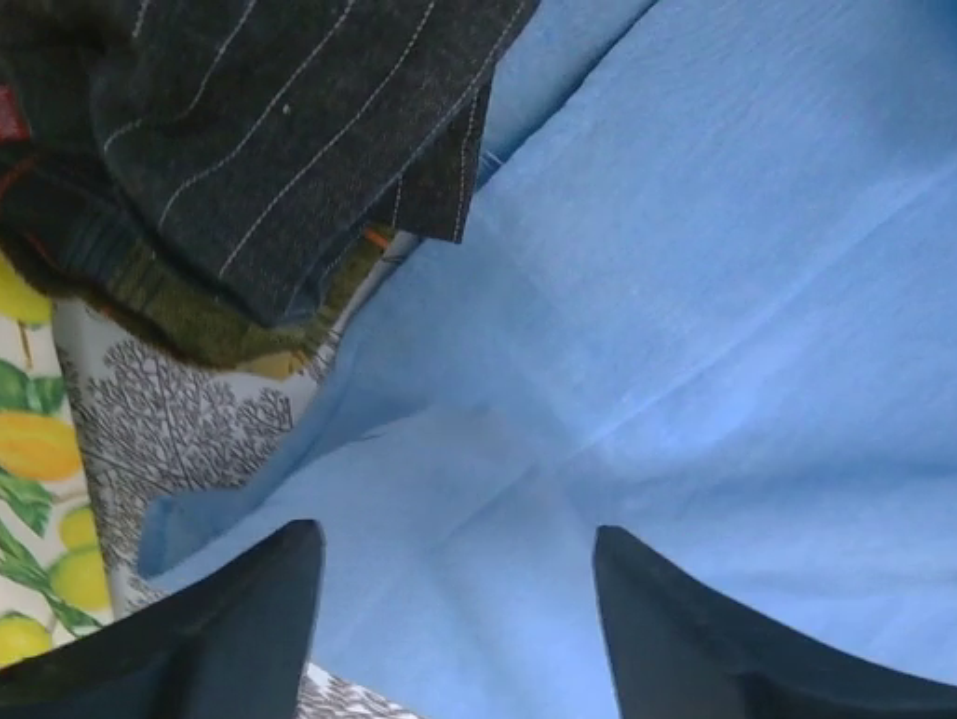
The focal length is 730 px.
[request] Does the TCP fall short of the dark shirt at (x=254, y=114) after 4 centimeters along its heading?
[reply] No
